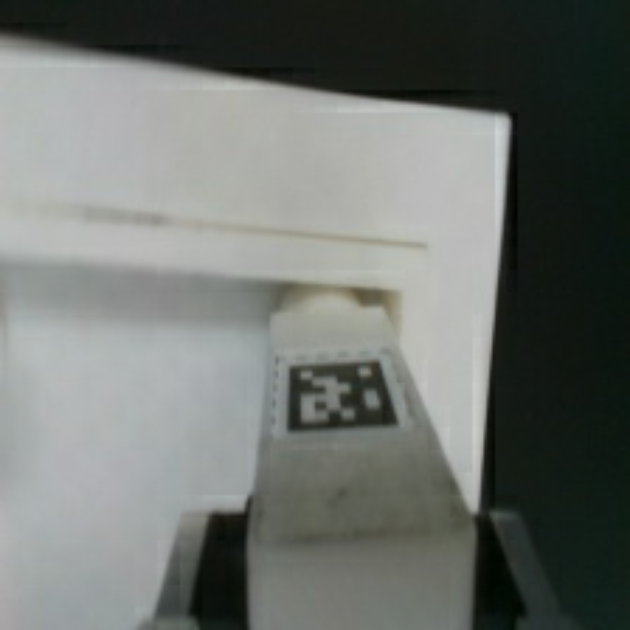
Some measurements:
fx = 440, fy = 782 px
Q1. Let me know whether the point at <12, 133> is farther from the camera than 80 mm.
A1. yep

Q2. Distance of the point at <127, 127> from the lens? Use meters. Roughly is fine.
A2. 0.11

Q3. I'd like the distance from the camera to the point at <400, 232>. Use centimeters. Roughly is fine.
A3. 12

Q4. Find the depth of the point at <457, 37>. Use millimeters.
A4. 142

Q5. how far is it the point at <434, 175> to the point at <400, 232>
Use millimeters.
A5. 12

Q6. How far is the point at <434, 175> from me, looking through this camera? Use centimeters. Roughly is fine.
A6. 12

